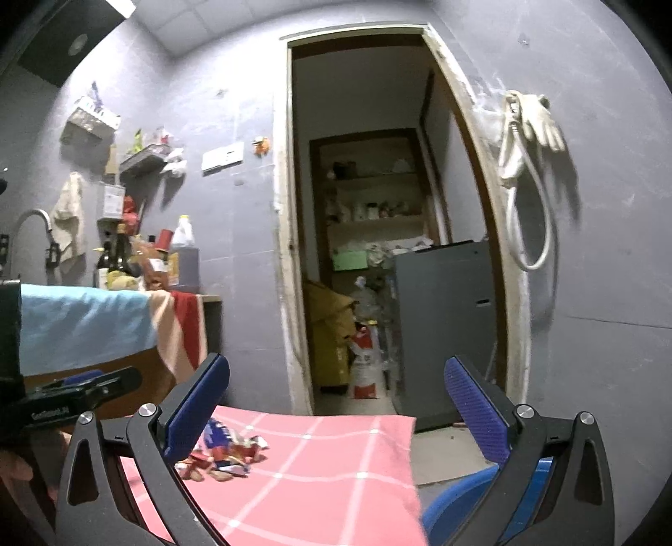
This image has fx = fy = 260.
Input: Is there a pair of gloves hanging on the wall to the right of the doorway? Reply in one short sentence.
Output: Yes, pale gloves are hanging there.
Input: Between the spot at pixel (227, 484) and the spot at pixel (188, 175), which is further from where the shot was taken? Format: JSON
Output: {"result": "spot at pixel (188, 175)"}
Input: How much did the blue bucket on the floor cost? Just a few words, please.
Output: Can't tell from the photo.
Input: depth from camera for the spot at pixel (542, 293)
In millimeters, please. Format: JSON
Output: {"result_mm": 623}
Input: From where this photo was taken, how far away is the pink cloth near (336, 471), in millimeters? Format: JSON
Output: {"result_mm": 242}
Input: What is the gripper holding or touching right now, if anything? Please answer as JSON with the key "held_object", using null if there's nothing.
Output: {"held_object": null}
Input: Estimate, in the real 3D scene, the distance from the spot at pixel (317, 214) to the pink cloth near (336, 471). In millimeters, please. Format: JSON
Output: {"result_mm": 1945}
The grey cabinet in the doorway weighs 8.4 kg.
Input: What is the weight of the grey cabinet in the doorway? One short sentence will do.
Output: The grey cabinet weighs 8.4 kg.
